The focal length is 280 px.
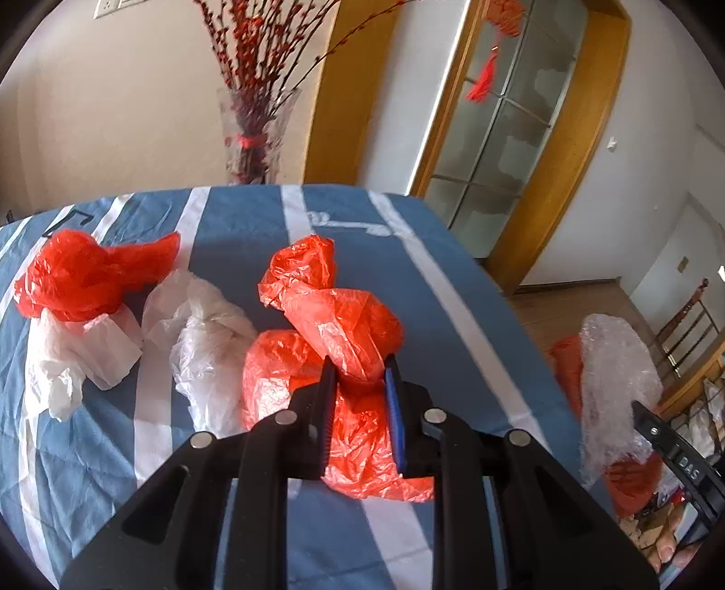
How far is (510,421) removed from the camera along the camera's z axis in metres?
0.184

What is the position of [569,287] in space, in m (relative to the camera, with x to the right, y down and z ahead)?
(1.845, -0.070, 2.000)

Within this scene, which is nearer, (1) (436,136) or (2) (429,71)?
(2) (429,71)

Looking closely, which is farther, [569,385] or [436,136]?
[436,136]

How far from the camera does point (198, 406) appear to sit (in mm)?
123

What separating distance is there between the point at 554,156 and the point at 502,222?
1.857 ft

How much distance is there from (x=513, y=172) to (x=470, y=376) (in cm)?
153.1

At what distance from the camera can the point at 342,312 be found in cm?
12.1

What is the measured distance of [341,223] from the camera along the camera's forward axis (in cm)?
33.1

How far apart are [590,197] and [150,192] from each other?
199.4cm

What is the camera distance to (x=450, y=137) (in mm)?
1076

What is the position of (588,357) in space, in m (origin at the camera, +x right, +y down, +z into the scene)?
(0.139, 0.038, 0.127)

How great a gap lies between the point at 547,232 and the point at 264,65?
155.4cm

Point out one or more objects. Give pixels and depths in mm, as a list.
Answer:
- white plastic bag (201, 335): 142 mm
- crumpled red plastic bag (335, 335): 116 mm
- blue striped tablecloth (452, 289): 288 mm

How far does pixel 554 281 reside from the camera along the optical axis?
1.787 metres

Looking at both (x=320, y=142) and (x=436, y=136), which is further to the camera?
(x=436, y=136)

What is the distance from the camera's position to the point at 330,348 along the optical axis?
115 millimetres

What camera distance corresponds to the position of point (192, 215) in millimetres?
279
